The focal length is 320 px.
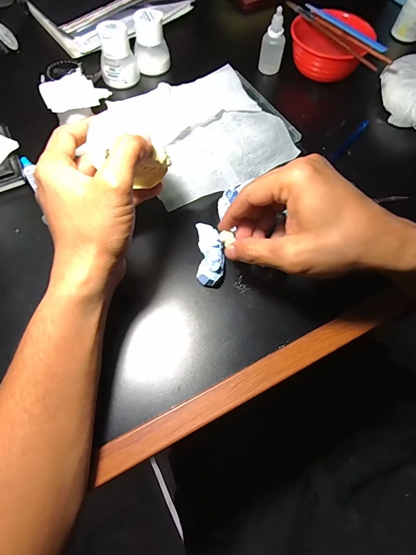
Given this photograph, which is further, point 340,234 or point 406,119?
point 406,119

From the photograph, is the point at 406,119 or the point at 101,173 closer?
the point at 101,173

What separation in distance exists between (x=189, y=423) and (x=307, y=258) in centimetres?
16.0

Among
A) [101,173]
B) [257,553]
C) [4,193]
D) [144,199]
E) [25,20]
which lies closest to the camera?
[101,173]

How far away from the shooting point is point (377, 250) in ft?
0.72

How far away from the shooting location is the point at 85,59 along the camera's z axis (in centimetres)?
46.1

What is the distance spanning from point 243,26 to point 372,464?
719mm

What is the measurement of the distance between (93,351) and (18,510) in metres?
0.10

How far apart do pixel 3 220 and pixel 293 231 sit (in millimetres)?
314

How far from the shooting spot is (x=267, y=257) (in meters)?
0.25

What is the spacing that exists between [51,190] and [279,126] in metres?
0.29

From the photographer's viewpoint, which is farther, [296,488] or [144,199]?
[296,488]

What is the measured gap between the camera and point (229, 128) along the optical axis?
389 millimetres

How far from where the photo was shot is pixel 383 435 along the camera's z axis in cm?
46.1

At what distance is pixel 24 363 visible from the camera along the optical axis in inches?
7.95

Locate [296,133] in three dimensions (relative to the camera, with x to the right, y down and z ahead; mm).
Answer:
(112, -182, 404)

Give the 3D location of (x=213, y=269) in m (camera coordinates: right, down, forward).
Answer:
(0.005, -0.008, 0.304)

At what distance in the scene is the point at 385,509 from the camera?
0.28m

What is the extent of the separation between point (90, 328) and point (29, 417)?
2.50 inches

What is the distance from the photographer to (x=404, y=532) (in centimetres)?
26.1

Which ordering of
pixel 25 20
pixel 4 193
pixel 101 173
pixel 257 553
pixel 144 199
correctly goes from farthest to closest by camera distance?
pixel 25 20 → pixel 257 553 → pixel 4 193 → pixel 144 199 → pixel 101 173

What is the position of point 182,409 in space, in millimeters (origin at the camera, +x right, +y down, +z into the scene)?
(-21, 108, 261)

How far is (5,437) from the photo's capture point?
18.8cm
